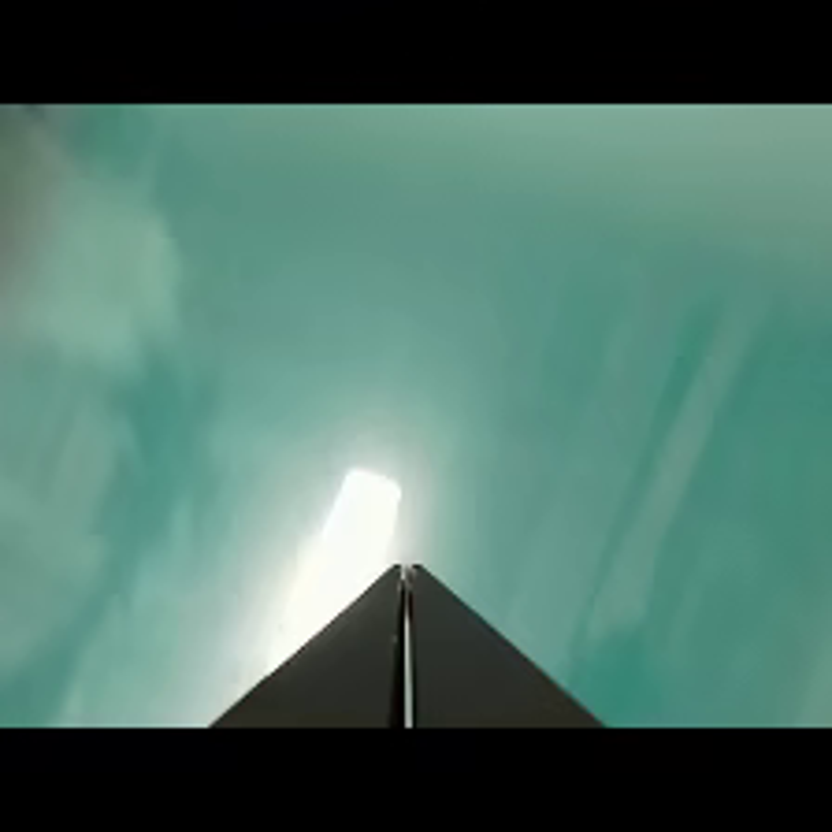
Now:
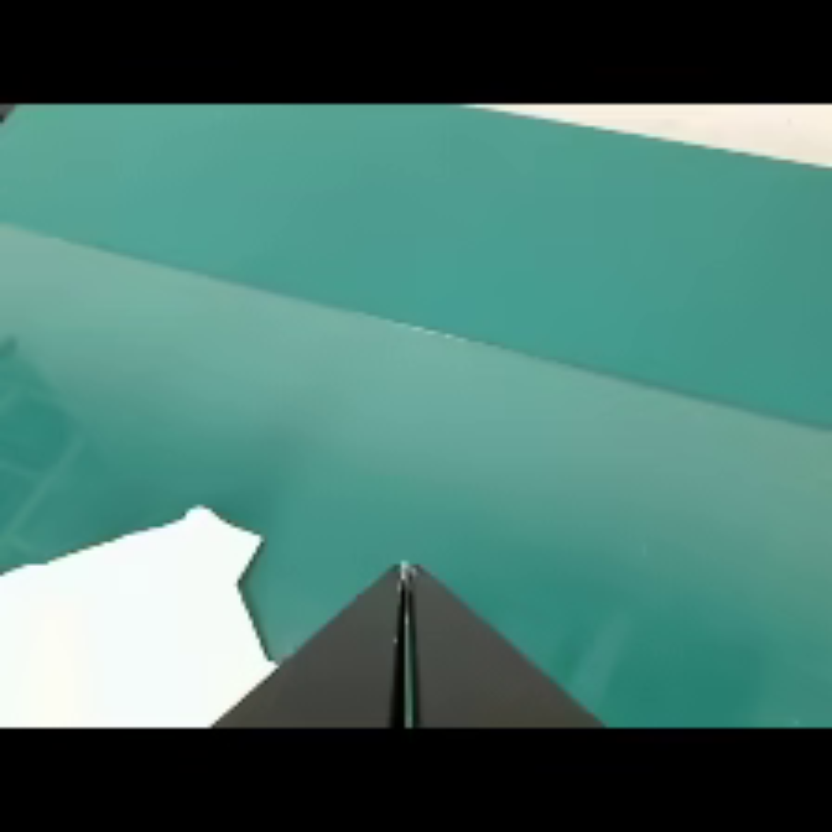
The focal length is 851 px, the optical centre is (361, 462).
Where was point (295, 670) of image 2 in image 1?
on the gripper
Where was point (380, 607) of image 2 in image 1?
on the gripper
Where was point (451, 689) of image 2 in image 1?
on the gripper
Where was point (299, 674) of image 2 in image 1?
on the gripper
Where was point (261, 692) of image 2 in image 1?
on the gripper
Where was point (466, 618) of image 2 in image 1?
on the gripper
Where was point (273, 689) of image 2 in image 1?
on the gripper
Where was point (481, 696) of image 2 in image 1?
on the gripper
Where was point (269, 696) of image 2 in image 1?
on the gripper
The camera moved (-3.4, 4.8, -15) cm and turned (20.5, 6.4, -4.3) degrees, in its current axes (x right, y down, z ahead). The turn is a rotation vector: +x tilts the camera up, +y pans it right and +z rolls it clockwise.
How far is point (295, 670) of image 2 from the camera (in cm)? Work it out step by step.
Match in image 1: it moves with the camera, so can't triangulate
Depth ≈ 11.9 cm
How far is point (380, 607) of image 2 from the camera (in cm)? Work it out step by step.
Match in image 1: it moves with the camera, so can't triangulate
Depth ≈ 14.4 cm
